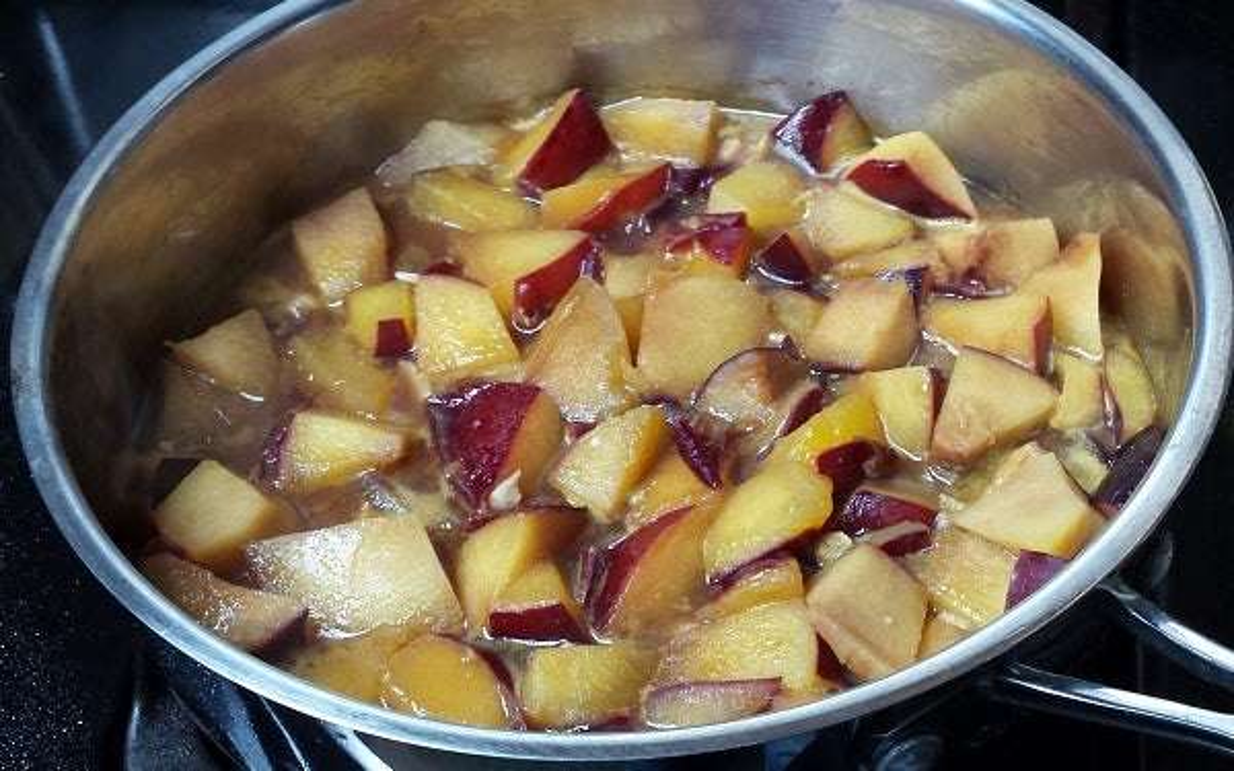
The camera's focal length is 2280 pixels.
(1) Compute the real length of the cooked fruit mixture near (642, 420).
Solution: roughly 20.7 centimetres
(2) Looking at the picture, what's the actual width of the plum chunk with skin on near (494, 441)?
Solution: roughly 2.8 centimetres
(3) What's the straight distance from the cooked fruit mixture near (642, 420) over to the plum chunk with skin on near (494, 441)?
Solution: roughly 3.1 centimetres
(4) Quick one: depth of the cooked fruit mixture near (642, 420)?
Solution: roughly 46.5 centimetres
